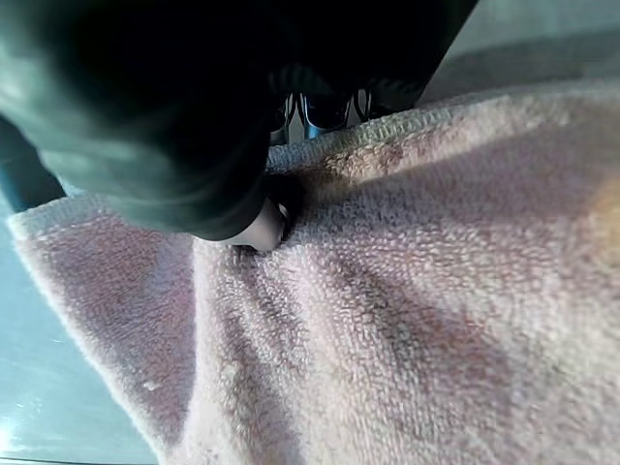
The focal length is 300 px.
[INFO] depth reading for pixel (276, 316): 9.0 centimetres
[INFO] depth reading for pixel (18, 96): 4.1 centimetres
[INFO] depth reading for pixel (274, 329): 9.0 centimetres
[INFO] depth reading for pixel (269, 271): 9.1 centimetres
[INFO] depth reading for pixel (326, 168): 8.8 centimetres
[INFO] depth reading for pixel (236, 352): 9.3 centimetres
